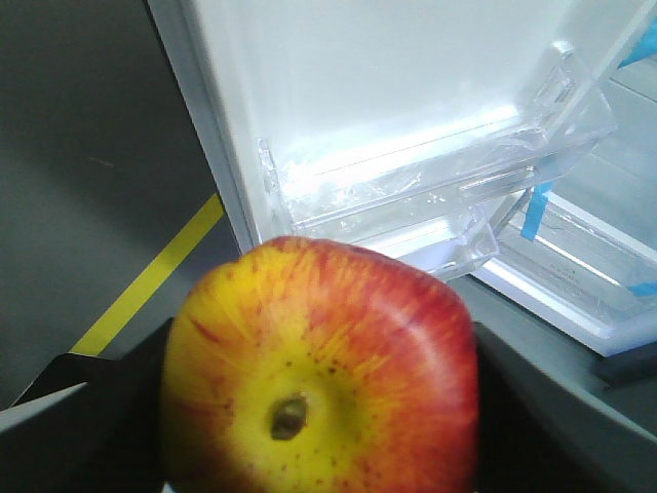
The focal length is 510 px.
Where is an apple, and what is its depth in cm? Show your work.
Pixel: (320, 370)
Endpoints: (164, 365), (475, 365)
Span in pixels = 475 - 164 = 311 px
True span ≈ 5.7 cm
Distance = focal length * true span / span in pixels = 510 * 5.7 / 311 = 9.3 cm
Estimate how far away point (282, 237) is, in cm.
11.0
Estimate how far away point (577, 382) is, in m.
1.07
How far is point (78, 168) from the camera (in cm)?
119.3
